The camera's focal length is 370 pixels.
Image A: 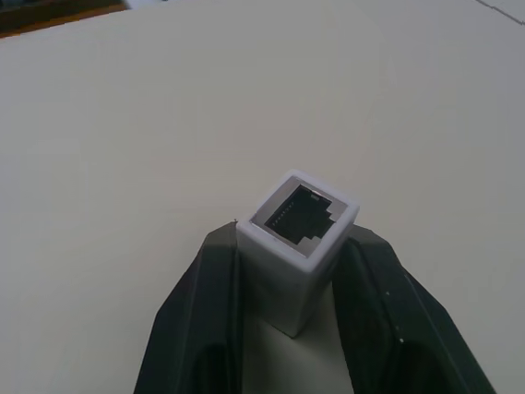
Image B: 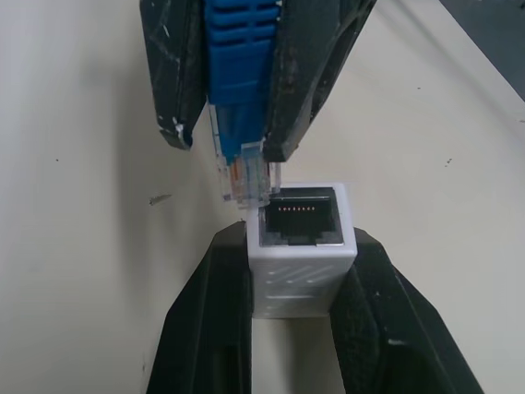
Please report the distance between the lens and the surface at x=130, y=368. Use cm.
8.7 cm
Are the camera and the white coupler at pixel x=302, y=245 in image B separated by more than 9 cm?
no
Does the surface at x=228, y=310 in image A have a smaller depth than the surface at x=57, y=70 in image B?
yes
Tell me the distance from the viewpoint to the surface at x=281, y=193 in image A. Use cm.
8.3 cm
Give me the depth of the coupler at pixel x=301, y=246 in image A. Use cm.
7.4 cm
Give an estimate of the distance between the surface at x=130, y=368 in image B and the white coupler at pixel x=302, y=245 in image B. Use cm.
5.4 cm
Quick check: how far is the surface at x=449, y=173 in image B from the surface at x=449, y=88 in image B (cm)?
5.7 cm
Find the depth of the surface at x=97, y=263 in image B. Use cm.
10.0 cm
